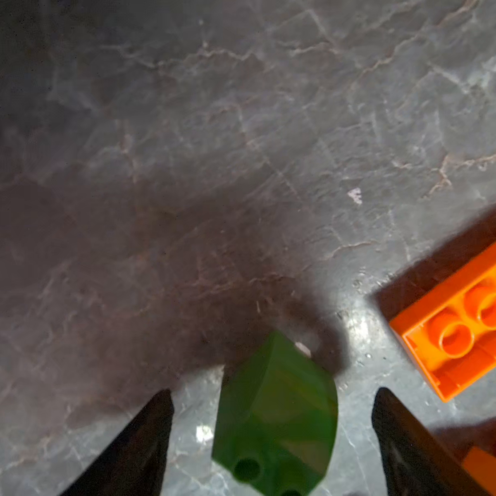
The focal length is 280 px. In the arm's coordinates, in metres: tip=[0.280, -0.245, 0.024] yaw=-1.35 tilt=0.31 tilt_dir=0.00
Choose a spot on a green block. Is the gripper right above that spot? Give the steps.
Green block: at (276, 425)
Where the gripper would land: (270, 406)
Error right in the picture ≈ 0.001 m
Error up in the picture ≈ 0.003 m
Picture right, in the arm's axes = (cos(yaw), sin(yaw)) = (cos(-1.35), sin(-1.35)) = (0.219, -0.976)
Picture up, in the arm's axes = (-sin(yaw), cos(yaw)) = (0.976, 0.219)
Move = error right × picture right + error up × picture up = 0.001 × (0.219, -0.976) + 0.003 × (0.976, 0.219) = (0.003, 0.000) m
Target = tip + move = (0.280, -0.245) + (0.003, 0.000) = (0.283, -0.245) m
Distance to move = √(0.003² + 0.000²) = 0.003 m
Lined up (within 0.02 m)? 0.003 < 0.02, so yes
